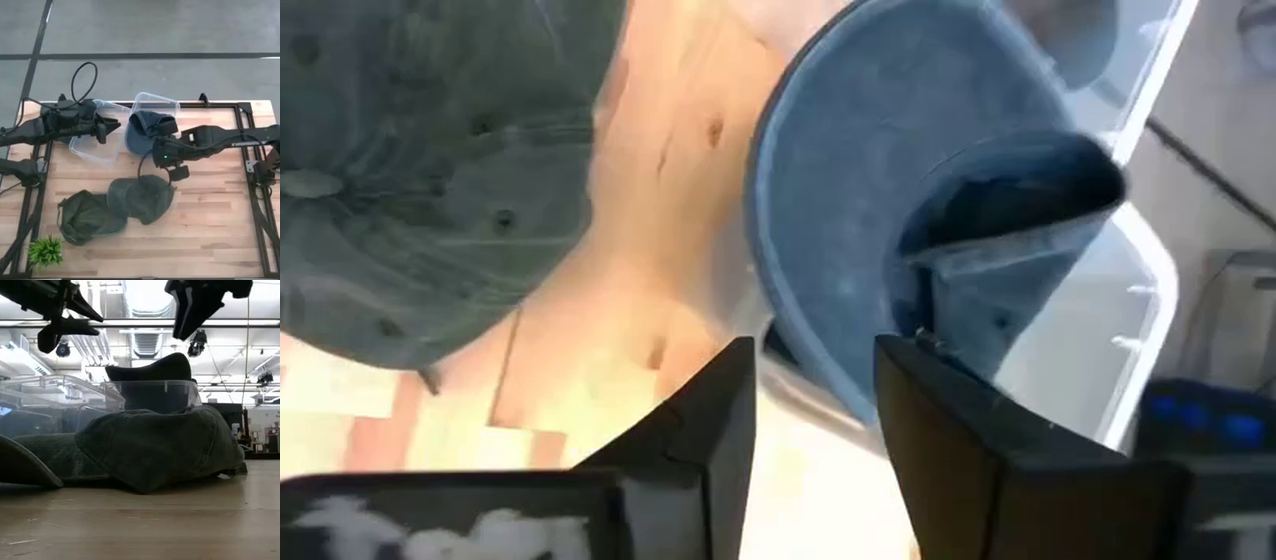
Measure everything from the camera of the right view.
| jaw tip to the rounded blue brim at (904, 170) distance | 10.7 centimetres. |
